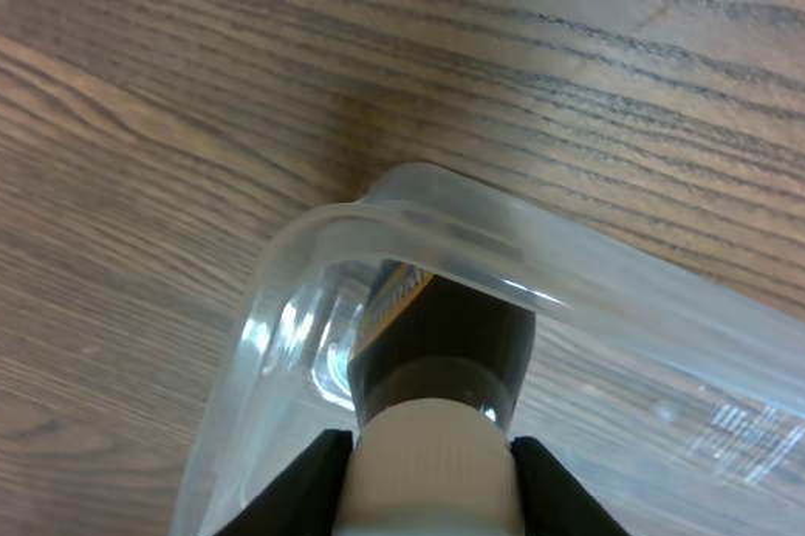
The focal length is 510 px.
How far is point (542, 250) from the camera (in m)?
0.186
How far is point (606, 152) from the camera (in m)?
0.172
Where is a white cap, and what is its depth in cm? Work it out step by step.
Pixel: (431, 487)
Opposite edges: (345, 477), (514, 477)
Size in the image = 514 − 345 = 169 px
Real size ≈ 2.6 cm
Distance = focal length × real size / size in the image = 510 × 2.6 / 169 = 7.8 cm
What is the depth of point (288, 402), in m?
0.220
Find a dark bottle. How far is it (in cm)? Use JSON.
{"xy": [445, 338], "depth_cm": 10.4}
